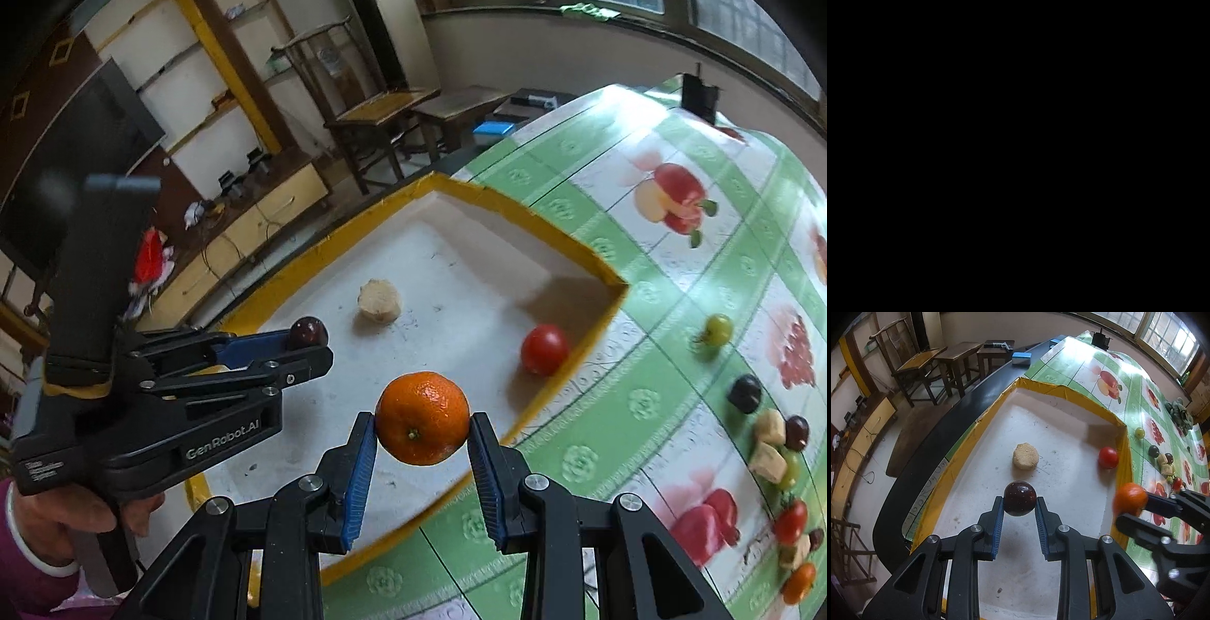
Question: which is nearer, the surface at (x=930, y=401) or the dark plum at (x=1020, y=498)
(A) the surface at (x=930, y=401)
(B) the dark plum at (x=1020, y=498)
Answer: B

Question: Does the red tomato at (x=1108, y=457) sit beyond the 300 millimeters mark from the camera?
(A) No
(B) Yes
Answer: A

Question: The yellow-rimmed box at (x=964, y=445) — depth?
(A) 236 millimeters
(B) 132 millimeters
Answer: B

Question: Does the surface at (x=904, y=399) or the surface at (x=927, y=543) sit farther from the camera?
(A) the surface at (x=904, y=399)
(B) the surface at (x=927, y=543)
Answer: A

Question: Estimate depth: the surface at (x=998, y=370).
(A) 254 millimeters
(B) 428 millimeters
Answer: A

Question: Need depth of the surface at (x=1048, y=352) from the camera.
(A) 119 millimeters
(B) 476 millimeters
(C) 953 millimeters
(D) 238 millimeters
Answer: D

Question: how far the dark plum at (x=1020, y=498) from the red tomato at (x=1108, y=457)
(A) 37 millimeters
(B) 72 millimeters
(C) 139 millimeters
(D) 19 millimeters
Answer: C

